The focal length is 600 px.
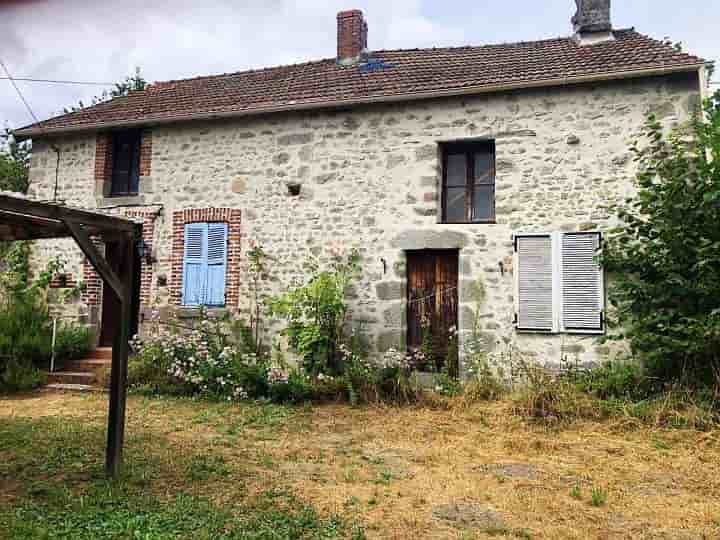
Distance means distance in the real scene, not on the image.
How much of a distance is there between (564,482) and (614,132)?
495 cm

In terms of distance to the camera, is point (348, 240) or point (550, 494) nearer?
point (550, 494)

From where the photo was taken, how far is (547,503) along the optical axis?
164 inches

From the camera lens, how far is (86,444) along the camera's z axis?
5613 mm

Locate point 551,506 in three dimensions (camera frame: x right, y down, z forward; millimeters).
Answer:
(1303, 1610, 4109)

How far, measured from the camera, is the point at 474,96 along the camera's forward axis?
8.46 m

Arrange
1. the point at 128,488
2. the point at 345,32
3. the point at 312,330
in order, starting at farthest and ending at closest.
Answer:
the point at 345,32 > the point at 312,330 > the point at 128,488

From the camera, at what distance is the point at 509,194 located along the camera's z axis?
818 centimetres

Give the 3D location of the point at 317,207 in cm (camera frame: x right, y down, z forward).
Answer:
(-64, -93, 902)

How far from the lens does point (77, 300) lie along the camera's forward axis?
1014 centimetres

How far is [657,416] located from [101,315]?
8505 mm

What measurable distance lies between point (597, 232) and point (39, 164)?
365 inches

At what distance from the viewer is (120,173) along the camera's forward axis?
34.2 feet

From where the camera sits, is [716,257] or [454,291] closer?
[716,257]

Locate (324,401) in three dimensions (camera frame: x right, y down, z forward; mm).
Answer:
(-461, 1709, 7848)

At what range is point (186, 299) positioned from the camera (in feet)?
31.1

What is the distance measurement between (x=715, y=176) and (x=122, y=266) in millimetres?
6128

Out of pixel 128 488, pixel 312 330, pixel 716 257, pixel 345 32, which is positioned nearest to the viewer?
pixel 128 488

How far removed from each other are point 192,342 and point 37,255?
3.82 m

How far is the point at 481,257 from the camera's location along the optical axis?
8172 mm

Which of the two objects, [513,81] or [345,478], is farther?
[513,81]

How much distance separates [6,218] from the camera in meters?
4.37

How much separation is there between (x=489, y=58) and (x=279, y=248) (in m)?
4.41
